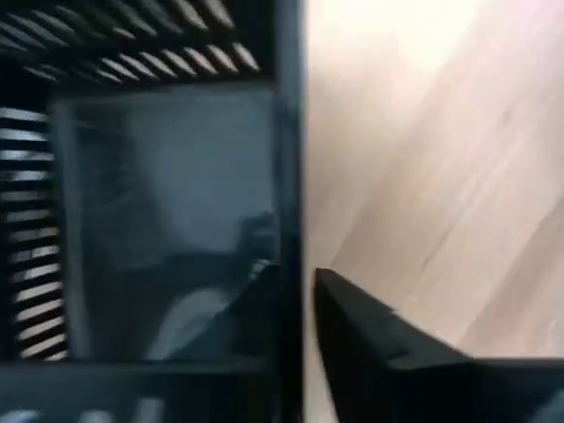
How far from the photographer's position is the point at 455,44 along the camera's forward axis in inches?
4.25

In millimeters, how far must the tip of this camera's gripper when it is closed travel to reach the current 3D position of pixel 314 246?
17

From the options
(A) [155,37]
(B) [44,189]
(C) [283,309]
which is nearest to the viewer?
(C) [283,309]

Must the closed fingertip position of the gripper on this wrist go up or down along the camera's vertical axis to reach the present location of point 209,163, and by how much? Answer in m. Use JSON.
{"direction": "up", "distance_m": 0.035}

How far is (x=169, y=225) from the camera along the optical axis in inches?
5.05

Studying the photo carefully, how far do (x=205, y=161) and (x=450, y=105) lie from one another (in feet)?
0.247

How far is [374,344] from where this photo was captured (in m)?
0.063

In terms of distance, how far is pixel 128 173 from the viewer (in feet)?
0.422

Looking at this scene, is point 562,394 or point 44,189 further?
point 44,189

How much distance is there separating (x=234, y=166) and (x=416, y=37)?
0.065 metres

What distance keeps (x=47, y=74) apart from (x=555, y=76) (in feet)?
0.487

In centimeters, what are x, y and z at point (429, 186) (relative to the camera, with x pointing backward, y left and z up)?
(-11.4, -4.3, 0.7)

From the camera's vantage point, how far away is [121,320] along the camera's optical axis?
0.447 feet

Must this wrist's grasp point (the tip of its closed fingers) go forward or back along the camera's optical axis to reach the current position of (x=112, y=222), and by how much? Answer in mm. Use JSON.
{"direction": "forward", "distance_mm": 23}

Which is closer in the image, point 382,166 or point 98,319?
point 382,166

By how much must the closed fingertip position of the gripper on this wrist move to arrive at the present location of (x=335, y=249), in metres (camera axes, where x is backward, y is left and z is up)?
(-0.013, -0.012, 0.007)

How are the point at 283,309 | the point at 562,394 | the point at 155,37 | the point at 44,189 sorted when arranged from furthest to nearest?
the point at 44,189 → the point at 155,37 → the point at 283,309 → the point at 562,394

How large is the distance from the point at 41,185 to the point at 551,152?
0.522 ft

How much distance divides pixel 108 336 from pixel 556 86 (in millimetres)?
163

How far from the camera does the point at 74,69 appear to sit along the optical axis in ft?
0.379

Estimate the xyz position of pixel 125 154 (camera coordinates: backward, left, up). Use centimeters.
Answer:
(-12.8, 5.4, 2.0)

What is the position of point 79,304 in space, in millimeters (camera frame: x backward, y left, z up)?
(-138, 76, -35)

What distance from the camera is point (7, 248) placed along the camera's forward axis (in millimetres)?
117

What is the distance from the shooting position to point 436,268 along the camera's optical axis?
117mm

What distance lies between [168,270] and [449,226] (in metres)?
0.092

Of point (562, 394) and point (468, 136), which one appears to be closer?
point (562, 394)

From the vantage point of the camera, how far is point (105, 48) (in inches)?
4.10
